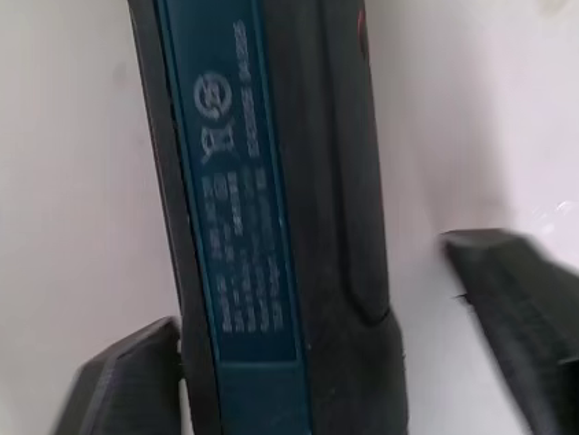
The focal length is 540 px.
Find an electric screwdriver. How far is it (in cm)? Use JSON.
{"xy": [251, 28], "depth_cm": 6.9}
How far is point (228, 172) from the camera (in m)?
0.074
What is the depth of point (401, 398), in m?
0.089
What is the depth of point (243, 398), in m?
0.083
